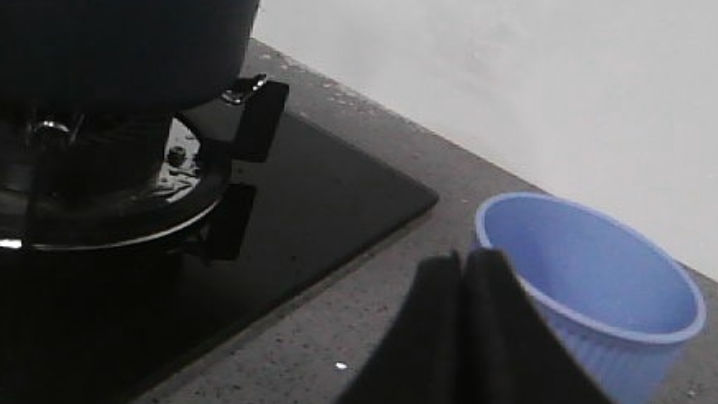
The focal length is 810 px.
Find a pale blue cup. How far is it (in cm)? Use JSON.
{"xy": [618, 301], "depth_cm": 32.1}
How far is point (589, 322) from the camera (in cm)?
26.0
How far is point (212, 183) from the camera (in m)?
0.42
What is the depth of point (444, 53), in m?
0.60
